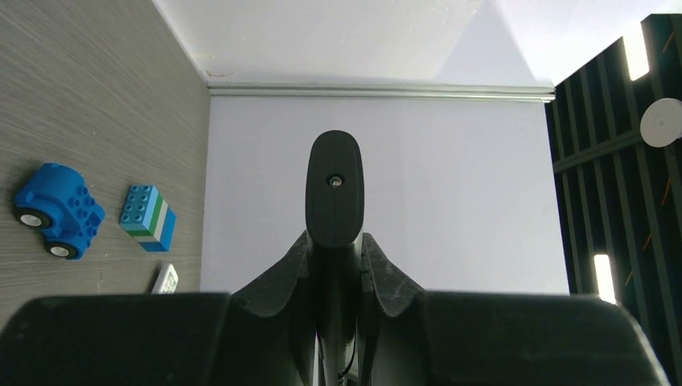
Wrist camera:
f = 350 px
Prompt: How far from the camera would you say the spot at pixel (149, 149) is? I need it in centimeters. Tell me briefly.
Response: Looks like 55.8 centimetres.

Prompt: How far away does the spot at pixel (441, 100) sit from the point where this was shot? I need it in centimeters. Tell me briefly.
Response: 95.6 centimetres, roughly.

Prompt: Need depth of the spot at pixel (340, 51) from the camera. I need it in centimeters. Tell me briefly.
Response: Close to 78.2 centimetres.

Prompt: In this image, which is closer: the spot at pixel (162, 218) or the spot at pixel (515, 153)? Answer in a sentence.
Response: The spot at pixel (162, 218) is nearer the lens.

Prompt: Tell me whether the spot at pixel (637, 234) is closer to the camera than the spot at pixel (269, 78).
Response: no

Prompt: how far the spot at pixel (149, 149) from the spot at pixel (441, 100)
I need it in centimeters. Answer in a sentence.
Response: It comes to 73.1 centimetres.

